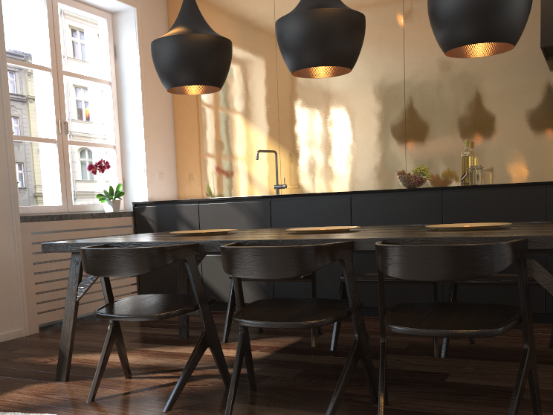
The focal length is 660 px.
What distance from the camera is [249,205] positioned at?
16.4ft

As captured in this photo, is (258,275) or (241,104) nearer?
(258,275)

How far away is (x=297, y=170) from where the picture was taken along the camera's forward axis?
5587 millimetres

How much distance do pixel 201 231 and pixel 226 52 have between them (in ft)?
3.05

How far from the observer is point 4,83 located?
4.36m

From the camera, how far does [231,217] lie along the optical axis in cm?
506

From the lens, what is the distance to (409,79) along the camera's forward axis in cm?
517

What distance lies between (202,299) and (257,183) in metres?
3.04

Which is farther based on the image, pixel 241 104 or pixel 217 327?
pixel 241 104

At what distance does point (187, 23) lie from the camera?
333 cm

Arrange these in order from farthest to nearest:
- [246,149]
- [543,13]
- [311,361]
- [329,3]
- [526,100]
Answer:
[246,149] → [526,100] → [543,13] → [311,361] → [329,3]

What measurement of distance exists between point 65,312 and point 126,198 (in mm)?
2708

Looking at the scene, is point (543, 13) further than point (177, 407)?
Yes

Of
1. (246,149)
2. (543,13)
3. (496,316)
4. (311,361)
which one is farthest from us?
(246,149)

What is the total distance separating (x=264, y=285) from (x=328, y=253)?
266 centimetres

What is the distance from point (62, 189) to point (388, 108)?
8.54ft

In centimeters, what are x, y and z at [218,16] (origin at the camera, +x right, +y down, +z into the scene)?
(-51, -163, 588)

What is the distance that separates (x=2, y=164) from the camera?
4.31 metres

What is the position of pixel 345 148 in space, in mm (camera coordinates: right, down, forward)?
(558, -469, 5396)

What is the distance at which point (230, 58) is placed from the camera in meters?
3.39

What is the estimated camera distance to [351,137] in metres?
5.38

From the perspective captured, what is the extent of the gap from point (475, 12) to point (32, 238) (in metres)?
3.19

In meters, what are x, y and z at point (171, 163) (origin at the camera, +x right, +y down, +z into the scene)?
(-0.96, -0.40, 6.04)
